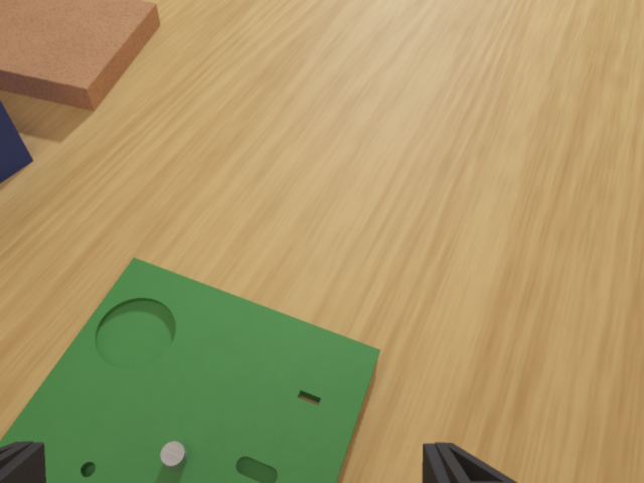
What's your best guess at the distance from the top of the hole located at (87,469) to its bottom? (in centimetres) roughly 0.8cm
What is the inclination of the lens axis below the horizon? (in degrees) roughly 54°
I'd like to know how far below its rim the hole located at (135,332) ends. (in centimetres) roughly 0.5cm
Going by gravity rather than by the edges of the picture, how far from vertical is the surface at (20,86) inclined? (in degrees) roughly 0°
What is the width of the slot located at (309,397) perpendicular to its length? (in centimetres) roughly 0.5cm
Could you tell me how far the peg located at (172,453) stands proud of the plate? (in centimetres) roughly 1.4cm
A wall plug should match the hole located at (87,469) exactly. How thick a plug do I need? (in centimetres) roughly 0.8cm
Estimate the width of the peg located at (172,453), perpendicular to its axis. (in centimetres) roughly 1.3cm
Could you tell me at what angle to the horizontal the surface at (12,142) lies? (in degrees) roughly 90°
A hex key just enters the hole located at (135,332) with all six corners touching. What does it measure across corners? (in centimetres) roughly 5.3cm
